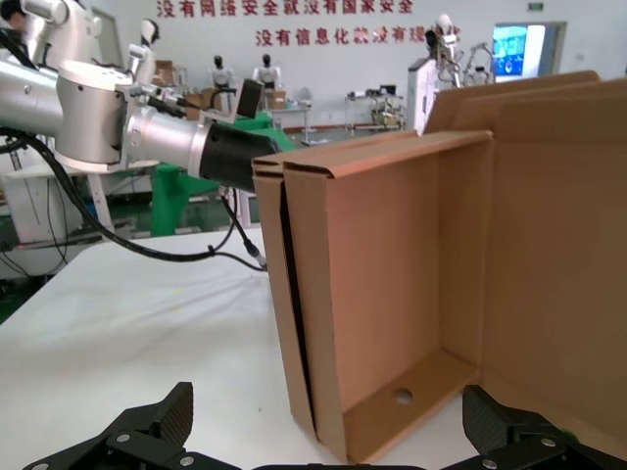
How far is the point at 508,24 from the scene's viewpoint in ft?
16.186

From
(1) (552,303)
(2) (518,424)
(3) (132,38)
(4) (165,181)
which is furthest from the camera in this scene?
(3) (132,38)

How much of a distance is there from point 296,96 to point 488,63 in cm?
261.5

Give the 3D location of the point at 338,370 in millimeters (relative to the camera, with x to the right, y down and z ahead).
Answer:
(16, 94, 269)

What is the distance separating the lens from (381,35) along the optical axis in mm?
4899

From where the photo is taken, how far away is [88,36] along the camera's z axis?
5.644 feet

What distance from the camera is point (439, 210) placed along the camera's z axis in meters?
0.365

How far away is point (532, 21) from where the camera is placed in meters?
4.949

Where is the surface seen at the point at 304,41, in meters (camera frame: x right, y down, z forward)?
(-0.145, -2.490, 4.857)

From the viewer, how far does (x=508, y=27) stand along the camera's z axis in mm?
4942

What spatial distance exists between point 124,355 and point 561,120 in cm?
50.0

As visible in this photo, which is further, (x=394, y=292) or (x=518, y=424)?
(x=394, y=292)

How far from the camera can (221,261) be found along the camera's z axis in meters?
0.694

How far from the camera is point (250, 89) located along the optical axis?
0.428 m

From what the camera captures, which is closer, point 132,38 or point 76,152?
point 76,152

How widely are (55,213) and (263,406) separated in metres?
2.056

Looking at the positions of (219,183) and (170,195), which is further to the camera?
(170,195)

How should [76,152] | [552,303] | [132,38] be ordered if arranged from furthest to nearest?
[132,38] → [76,152] → [552,303]

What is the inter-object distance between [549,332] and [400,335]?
5.08 inches

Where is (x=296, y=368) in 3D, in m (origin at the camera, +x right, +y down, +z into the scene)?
(-0.016, 0.107, 0.310)

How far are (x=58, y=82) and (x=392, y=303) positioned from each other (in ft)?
1.399

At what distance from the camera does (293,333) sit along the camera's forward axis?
0.292 meters

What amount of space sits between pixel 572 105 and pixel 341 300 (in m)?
0.215
